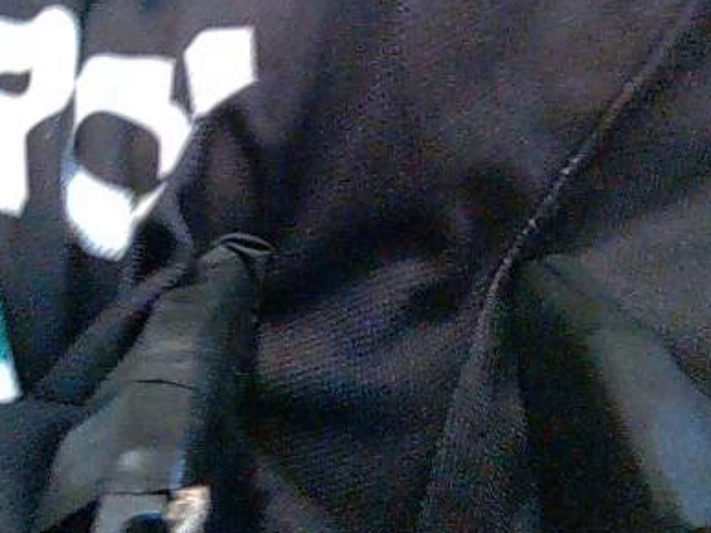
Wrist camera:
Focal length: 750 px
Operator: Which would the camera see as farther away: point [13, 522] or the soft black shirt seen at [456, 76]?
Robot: The soft black shirt seen at [456, 76].
